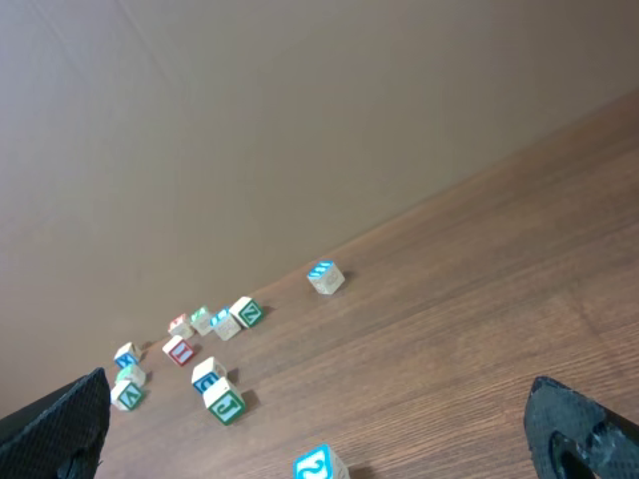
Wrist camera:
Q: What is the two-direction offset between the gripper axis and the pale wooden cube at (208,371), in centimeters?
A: Left: 12.8 cm, then down: 27.4 cm.
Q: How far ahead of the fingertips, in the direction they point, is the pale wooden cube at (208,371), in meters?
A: About 0.313 m.
